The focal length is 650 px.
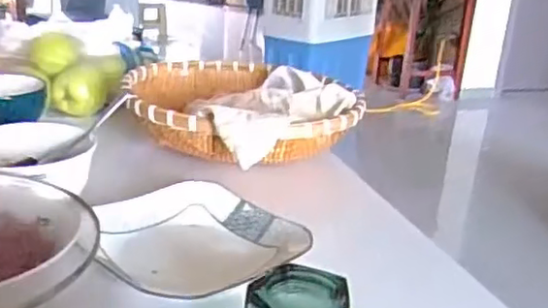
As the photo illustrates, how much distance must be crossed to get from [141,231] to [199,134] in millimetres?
163

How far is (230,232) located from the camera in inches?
24.09

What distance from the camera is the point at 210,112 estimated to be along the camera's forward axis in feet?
2.328

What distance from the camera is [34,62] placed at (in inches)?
36.60

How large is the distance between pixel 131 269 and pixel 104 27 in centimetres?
59.1

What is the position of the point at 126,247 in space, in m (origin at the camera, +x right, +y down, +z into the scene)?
(-0.134, 0.085, 0.578)

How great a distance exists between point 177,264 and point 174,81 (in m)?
0.428

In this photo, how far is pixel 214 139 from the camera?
0.725 m

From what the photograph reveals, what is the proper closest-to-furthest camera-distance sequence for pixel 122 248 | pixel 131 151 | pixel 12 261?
pixel 12 261
pixel 122 248
pixel 131 151

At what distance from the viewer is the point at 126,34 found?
1.070 metres

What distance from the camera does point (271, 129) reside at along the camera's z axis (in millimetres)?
714

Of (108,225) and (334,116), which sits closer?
(108,225)

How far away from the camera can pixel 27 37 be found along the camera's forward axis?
0.931m

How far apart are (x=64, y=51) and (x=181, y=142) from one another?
30.6 cm

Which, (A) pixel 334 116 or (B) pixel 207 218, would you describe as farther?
(A) pixel 334 116

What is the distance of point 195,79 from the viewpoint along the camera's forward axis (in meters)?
0.964

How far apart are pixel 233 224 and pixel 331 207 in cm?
18.8

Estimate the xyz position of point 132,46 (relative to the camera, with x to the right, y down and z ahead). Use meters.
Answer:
(-0.238, -0.180, 1.076)

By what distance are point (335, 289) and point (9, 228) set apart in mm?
275

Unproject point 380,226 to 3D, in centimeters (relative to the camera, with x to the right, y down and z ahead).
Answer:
(11.7, 8.0, 72.2)

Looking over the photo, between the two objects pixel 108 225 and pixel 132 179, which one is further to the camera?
pixel 132 179

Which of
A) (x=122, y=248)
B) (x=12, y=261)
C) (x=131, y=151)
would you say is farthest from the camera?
(x=131, y=151)

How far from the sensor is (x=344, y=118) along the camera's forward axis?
0.774 m
